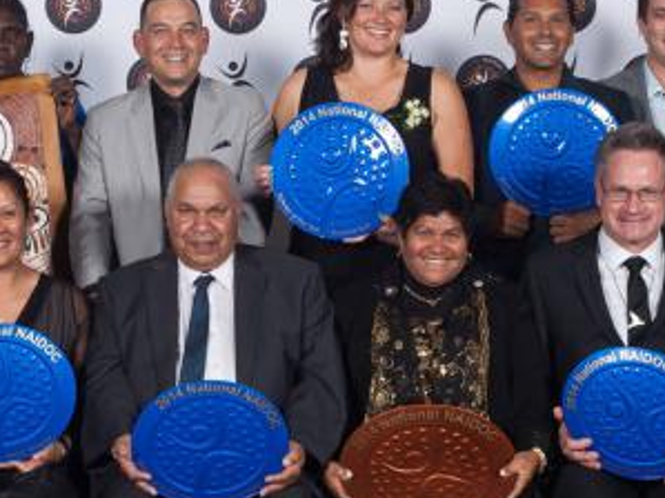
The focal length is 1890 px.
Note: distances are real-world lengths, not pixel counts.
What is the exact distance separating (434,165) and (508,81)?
365mm

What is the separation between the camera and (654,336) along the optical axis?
4.14m

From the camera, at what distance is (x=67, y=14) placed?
5.48 m

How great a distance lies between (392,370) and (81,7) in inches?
74.1

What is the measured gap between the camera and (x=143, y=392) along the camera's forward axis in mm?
4109

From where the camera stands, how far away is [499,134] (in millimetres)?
4615

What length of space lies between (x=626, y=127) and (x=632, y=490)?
789mm

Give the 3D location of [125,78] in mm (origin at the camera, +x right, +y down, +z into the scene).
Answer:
(-604, -496, 5503)

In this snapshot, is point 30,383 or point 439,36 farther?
point 439,36

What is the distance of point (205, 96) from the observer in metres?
4.75

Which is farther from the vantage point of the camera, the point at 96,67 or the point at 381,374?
the point at 96,67

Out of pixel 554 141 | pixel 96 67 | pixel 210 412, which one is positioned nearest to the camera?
pixel 210 412

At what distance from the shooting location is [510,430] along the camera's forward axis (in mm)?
4084

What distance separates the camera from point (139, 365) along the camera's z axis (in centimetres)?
412

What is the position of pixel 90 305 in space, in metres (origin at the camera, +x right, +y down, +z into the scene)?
(-0.55, 0.13, 4.29)

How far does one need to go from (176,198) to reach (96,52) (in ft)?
4.75

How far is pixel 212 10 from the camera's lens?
5.50 meters

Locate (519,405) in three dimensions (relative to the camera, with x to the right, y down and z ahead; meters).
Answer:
(0.40, 0.34, 4.08)

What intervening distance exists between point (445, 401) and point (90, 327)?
813 millimetres

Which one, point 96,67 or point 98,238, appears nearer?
point 98,238

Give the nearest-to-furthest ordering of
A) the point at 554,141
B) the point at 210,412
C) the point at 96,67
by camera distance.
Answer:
1. the point at 210,412
2. the point at 554,141
3. the point at 96,67

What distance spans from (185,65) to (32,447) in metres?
1.16

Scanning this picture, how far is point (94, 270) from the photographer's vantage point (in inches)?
183
